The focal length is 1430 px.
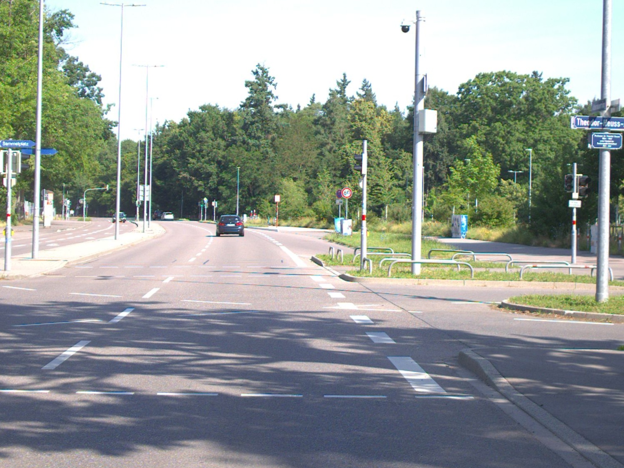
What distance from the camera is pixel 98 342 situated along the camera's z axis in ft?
54.0

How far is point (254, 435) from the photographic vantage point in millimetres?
9868

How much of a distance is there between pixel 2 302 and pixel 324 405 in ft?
44.1

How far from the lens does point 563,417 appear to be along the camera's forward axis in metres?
10.8

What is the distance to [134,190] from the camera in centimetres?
7439

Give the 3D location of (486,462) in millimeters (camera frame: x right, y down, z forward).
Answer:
(1078, 1406, 8896)

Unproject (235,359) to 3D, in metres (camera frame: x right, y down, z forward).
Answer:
(-0.79, 1.30, 14.89)

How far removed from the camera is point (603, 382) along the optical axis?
1281 cm

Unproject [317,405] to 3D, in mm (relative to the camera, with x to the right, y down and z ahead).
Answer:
(46, 1353, 11398)

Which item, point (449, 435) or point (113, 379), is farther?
point (113, 379)

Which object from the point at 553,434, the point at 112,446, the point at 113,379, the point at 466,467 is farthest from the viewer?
the point at 113,379

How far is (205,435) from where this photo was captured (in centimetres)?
982

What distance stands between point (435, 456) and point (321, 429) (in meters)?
1.36

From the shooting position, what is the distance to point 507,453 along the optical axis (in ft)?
30.3

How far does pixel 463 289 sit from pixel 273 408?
18785 millimetres

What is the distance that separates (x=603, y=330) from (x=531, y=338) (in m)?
2.14

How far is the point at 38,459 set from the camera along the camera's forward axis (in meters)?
8.75

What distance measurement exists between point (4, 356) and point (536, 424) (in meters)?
6.45

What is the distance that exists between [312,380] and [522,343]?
504 cm

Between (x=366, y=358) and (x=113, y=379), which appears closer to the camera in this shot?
(x=113, y=379)

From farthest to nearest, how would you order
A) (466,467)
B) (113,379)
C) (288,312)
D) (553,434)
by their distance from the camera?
(288,312) > (113,379) > (553,434) > (466,467)

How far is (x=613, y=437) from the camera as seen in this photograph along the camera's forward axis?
32.5ft

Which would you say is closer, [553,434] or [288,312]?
[553,434]
